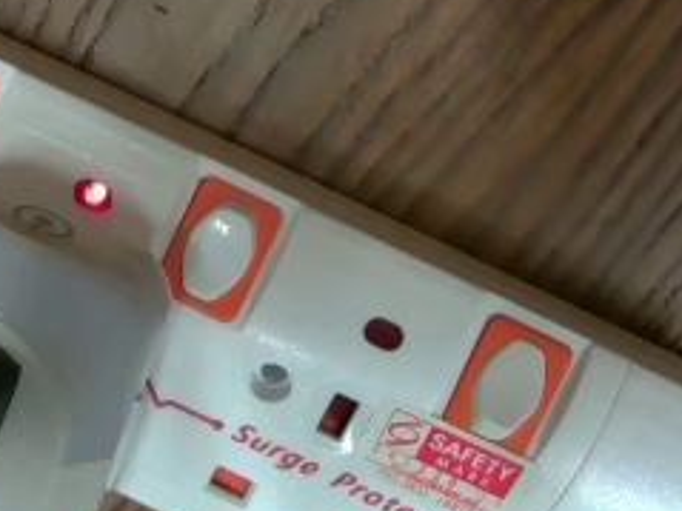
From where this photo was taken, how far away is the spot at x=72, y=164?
About 0.15 m.

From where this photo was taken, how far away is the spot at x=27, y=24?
About 0.17 m.

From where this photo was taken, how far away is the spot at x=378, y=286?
About 0.16 m.

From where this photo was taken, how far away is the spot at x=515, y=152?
About 0.17 m.

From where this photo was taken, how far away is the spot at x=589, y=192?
About 0.17 m.

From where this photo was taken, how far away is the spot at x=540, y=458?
About 0.16 m.

